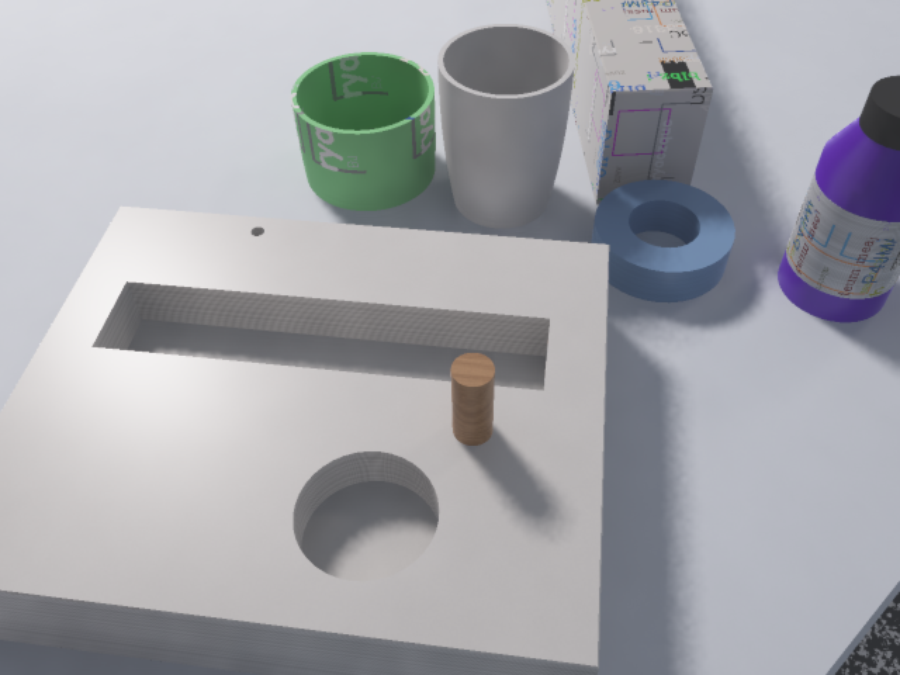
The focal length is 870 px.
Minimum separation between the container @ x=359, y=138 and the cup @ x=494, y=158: 0.007 meters
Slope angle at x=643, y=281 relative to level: 90°
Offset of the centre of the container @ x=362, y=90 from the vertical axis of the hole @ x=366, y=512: 0.226 meters
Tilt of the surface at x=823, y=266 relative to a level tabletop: 90°
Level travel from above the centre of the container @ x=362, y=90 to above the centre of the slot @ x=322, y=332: 0.150 meters
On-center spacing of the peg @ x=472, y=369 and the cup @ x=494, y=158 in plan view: 0.171 meters
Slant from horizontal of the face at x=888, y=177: 61°
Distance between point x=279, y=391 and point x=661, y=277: 0.173 meters
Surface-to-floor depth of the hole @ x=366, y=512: 0.018 meters
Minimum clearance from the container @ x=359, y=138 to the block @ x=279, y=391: 0.054 meters
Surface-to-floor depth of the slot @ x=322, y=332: 0.022 meters
